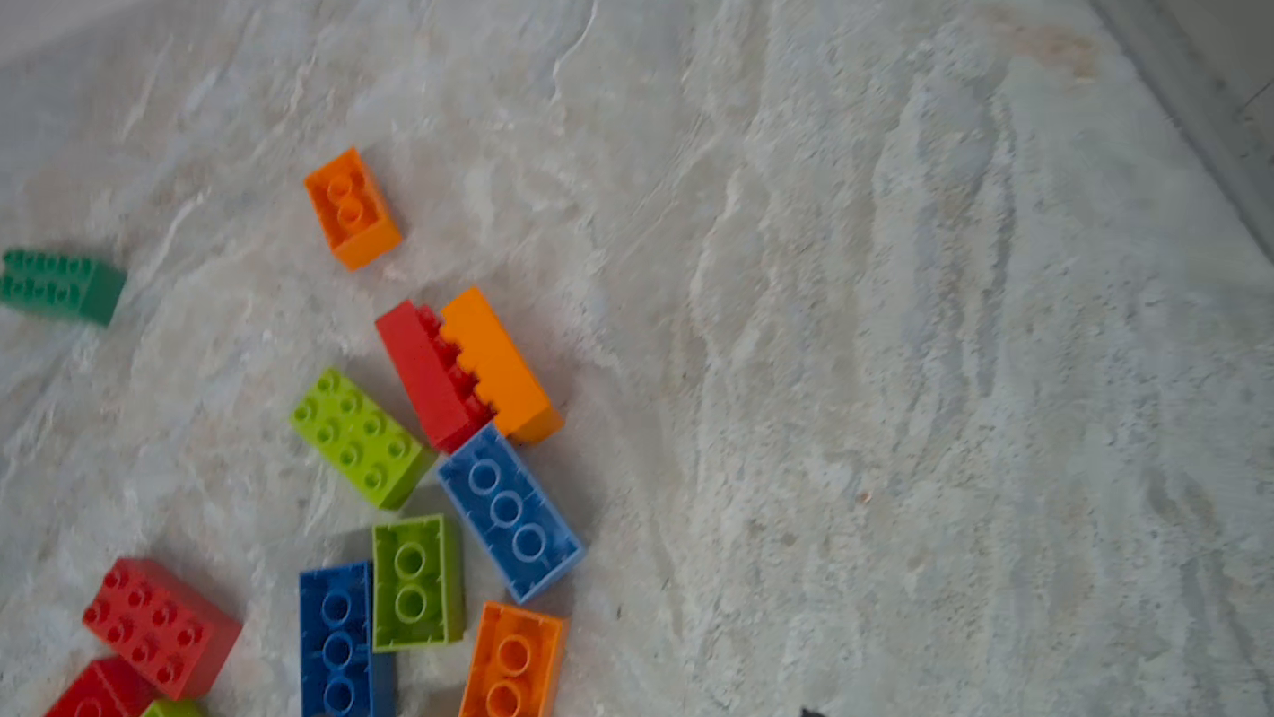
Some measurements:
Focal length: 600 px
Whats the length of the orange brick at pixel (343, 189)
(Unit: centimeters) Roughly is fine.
It measures roughly 6 cm.
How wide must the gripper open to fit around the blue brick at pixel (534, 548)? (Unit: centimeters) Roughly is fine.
Close to 3 cm.
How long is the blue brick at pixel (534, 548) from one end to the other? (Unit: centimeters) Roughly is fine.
around 7 cm
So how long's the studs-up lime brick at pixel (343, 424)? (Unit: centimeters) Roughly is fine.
It comes to about 7 cm.
